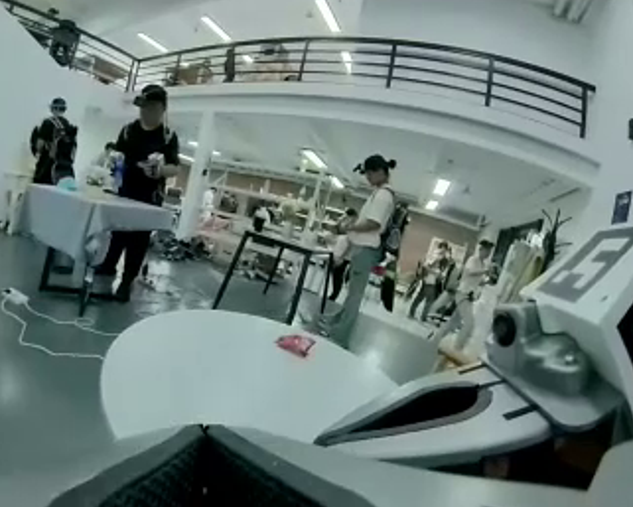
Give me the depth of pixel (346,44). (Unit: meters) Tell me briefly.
Along the camera's viewing axis, pixel (346,44) is 4.60 m out.
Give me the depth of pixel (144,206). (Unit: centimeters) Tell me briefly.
Pixel (144,206) lies at roughly 178 cm from the camera.
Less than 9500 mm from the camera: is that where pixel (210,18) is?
Yes.
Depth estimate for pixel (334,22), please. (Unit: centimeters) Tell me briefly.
Looking through the camera, pixel (334,22) is about 653 cm away.
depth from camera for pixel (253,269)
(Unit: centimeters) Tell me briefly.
The estimated depth of pixel (253,269) from the camera is 454 cm.
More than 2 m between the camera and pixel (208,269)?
Yes.
